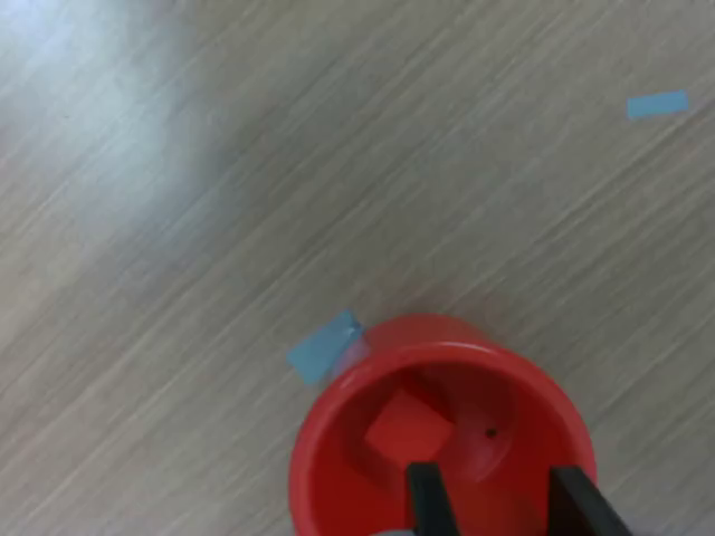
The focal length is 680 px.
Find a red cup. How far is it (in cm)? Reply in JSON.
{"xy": [438, 395], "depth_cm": 27.4}
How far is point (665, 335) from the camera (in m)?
0.28
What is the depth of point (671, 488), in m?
0.29
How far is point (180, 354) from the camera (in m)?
0.28
